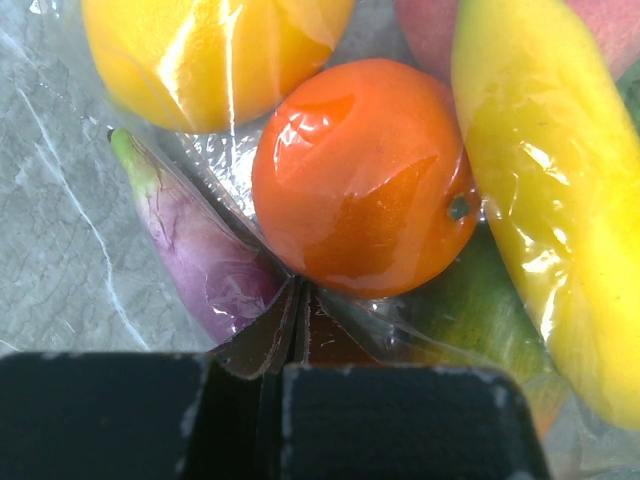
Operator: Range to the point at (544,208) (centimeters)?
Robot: 8.9
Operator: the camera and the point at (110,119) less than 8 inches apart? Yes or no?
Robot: Yes
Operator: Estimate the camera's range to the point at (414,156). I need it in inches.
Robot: 4.1
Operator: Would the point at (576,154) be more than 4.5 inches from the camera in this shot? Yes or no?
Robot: No
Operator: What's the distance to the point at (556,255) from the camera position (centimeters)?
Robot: 9.1
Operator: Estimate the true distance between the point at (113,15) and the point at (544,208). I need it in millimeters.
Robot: 123
